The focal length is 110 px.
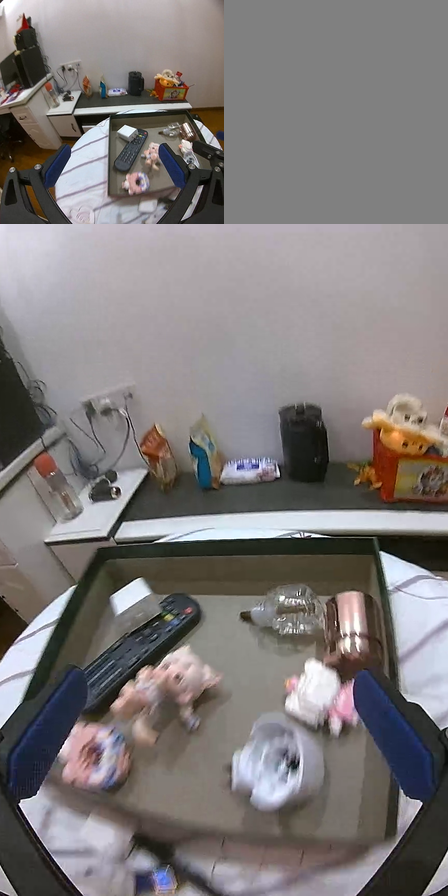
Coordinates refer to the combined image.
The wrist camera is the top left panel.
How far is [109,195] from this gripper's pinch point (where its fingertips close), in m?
0.130

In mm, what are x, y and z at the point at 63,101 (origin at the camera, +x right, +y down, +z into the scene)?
(-504, -110, 1027)

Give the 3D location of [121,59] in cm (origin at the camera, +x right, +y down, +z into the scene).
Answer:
(8.9, -51.7, 95.7)

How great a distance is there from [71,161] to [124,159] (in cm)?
15.3

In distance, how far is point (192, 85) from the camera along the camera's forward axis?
3.398ft

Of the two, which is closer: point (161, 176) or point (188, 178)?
point (188, 178)

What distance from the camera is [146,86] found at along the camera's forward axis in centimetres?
113.7

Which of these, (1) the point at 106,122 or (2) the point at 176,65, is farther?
(2) the point at 176,65

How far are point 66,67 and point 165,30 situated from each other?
1106 millimetres

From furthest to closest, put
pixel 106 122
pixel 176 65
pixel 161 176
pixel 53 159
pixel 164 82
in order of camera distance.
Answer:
pixel 176 65 > pixel 164 82 > pixel 106 122 > pixel 161 176 > pixel 53 159

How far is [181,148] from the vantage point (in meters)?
0.242

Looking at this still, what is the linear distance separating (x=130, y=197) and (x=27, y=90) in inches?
41.89

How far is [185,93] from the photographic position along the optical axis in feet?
2.931

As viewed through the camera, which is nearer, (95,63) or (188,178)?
(188,178)

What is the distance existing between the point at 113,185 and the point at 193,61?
140.5 cm

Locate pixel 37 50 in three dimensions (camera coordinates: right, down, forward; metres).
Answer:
(-0.744, -0.615, 0.728)

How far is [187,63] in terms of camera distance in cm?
91.1

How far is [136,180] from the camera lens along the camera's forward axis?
0.201 meters

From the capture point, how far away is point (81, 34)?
782mm

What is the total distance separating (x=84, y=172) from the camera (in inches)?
9.65

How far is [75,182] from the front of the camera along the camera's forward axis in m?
0.221

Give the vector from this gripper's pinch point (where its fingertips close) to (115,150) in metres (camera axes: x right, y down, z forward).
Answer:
(0.010, 0.074, 0.162)

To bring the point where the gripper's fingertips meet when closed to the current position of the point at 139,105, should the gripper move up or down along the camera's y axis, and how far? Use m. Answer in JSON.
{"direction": "up", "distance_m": 0.095}

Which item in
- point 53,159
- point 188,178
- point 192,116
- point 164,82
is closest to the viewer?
point 188,178

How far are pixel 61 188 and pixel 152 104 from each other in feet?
3.055

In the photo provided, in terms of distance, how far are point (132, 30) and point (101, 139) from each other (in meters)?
0.972

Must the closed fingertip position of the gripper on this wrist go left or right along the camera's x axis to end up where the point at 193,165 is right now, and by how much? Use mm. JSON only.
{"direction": "right", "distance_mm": 64}
